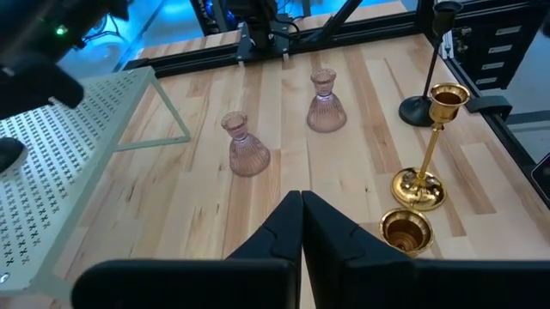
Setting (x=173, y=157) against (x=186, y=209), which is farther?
(x=173, y=157)

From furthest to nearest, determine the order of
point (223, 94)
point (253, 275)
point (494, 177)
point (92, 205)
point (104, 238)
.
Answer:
1. point (223, 94)
2. point (92, 205)
3. point (104, 238)
4. point (494, 177)
5. point (253, 275)

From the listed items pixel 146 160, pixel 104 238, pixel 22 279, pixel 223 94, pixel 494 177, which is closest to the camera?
pixel 22 279

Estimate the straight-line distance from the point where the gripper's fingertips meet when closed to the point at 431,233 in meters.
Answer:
0.12

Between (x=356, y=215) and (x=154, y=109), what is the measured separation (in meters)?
0.51

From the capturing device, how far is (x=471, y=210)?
1.139 ft

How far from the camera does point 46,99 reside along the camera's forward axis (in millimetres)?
271

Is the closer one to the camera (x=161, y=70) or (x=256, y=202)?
(x=256, y=202)

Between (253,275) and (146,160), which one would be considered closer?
(253,275)

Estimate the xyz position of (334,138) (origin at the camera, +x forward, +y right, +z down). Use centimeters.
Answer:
(47.1, 9.8, -3.2)

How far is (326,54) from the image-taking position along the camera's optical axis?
65.0 cm

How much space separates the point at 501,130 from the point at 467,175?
10.7 cm

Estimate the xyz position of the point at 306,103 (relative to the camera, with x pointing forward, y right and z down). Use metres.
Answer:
(0.545, 0.058, -0.106)

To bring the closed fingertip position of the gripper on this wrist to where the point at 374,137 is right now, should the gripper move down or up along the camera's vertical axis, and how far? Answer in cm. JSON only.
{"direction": "up", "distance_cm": 5.1}

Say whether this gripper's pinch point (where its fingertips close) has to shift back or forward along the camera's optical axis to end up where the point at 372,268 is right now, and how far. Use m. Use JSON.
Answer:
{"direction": "back", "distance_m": 0.064}

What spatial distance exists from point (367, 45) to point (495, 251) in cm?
49.2

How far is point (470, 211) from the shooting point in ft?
1.14

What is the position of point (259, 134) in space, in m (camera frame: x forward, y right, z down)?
(0.513, -0.031, -0.042)

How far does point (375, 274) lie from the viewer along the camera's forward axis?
0.04 m

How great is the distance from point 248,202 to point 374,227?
0.18 metres

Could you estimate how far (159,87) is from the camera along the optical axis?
0.45 meters

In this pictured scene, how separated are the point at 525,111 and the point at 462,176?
1.56 m

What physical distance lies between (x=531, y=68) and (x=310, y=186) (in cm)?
205.2

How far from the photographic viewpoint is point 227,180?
0.46 m

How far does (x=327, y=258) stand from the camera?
0.07 metres

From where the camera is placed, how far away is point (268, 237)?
68 mm

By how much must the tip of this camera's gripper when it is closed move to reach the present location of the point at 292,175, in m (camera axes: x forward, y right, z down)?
(0.328, 0.015, 0.009)
